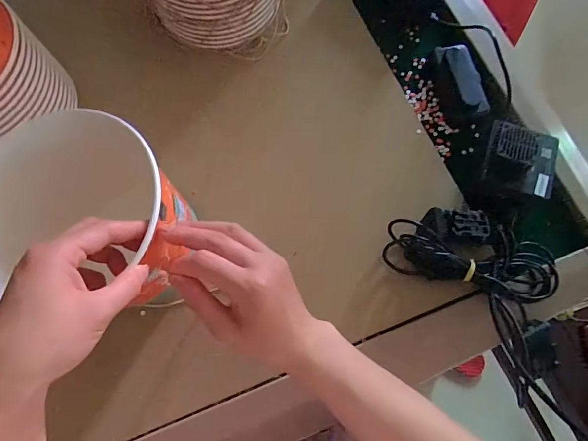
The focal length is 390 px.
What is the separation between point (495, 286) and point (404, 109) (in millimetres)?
230

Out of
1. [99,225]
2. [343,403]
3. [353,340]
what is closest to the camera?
[99,225]

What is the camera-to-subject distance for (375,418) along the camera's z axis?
297 millimetres

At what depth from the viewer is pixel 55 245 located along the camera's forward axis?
0.238 metres

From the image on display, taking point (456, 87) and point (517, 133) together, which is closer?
point (517, 133)

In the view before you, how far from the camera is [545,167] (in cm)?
40.7

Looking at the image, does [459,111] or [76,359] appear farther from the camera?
[459,111]

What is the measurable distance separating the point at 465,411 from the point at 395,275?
0.968 m

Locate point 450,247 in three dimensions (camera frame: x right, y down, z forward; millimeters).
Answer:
(156, 27, 389)

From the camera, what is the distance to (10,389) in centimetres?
20.7

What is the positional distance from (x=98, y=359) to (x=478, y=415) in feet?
3.630

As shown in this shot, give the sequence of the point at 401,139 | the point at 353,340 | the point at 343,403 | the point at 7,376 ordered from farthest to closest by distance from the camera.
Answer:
the point at 401,139 > the point at 353,340 > the point at 343,403 > the point at 7,376

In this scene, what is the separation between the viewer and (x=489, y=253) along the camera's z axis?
1.326 feet

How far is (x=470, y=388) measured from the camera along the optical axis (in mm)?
1111

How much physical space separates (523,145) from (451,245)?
0.136 metres

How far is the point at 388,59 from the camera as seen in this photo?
19.85 inches

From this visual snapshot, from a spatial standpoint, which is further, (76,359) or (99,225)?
(99,225)

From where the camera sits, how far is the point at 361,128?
482mm

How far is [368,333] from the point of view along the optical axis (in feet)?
1.308

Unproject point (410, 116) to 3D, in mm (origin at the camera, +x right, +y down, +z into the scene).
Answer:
(141, -127, 472)

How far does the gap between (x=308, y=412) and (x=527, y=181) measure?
0.332m

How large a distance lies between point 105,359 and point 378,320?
0.919 feet

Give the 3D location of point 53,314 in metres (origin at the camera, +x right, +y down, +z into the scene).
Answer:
(-0.135, 0.053, 0.219)
